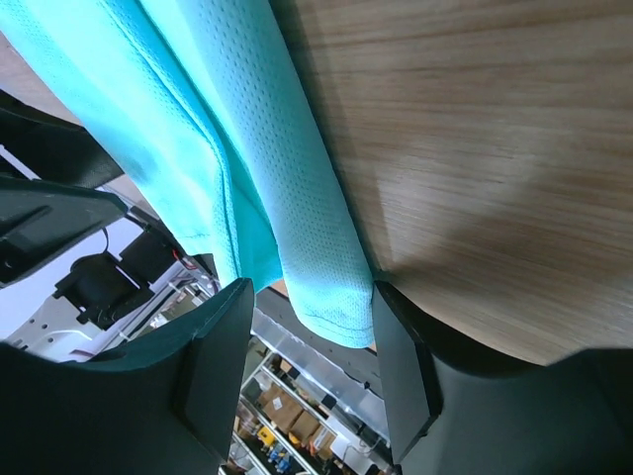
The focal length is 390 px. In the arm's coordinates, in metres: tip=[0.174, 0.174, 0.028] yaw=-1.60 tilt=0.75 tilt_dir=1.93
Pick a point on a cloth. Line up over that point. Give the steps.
Cloth: pixel (185, 88)
Spot straight below the gripper: (310, 283)
Gap right in the image ~ -0.060 m
Gap up in the image ~ 0.053 m
Image right, in the arm's axes = (cos(yaw), sin(yaw)) = (cos(-1.60), sin(-1.60)) = (-0.029, -1.000)
Image up, in the arm's axes = (-sin(yaw), cos(yaw)) = (1.000, -0.029)
Move = gap right * image right + gap up * image up = -0.060 * (-0.029, -1.000) + 0.053 * (1.000, -0.029) = (0.055, 0.058) m
Goal = tip + move = (0.174, 0.174) + (0.055, 0.058) = (0.229, 0.232) m
Length of the move = sqrt(0.055**2 + 0.058**2) = 0.080 m
Lined up before moving (within 0.02 m)? 0.080 >= 0.02, so no
